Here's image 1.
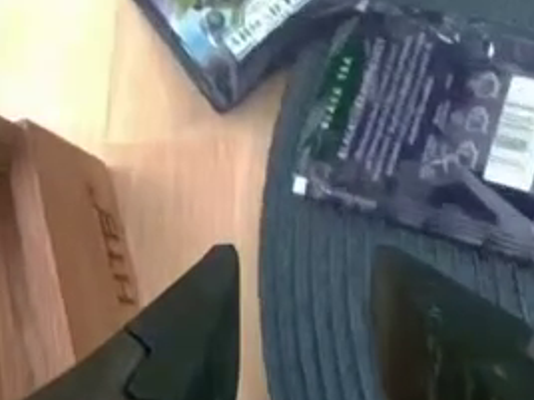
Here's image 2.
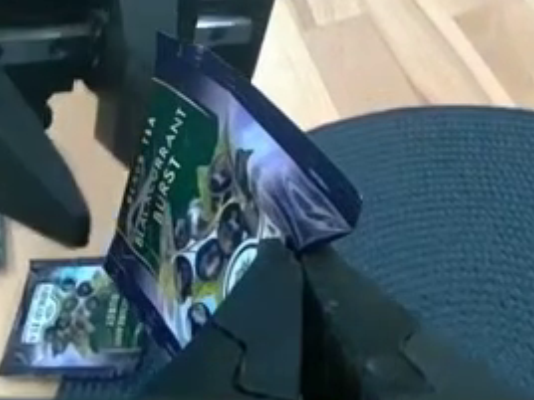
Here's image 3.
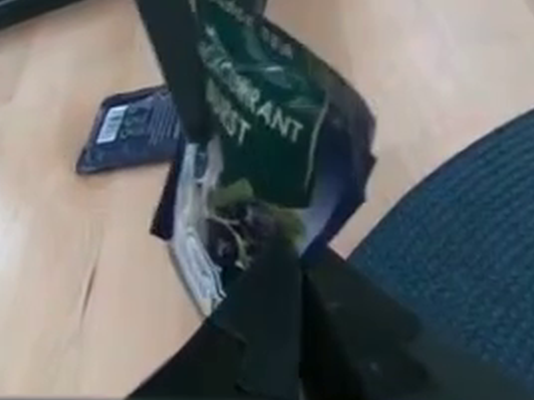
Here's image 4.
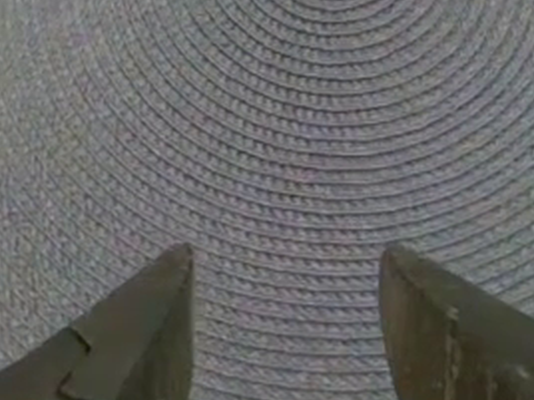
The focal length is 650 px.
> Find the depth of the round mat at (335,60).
22.7 cm
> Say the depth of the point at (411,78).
22.6 cm
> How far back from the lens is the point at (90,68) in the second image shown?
21.2 cm
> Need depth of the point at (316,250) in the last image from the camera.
21.2 cm
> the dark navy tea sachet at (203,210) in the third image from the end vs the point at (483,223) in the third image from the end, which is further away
The point at (483,223) in the third image from the end
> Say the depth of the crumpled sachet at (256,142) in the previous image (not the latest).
11.0 cm
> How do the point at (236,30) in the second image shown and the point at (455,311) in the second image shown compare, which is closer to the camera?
The point at (236,30) in the second image shown
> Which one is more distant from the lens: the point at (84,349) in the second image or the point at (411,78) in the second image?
The point at (411,78) in the second image
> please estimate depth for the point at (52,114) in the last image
22.1 cm
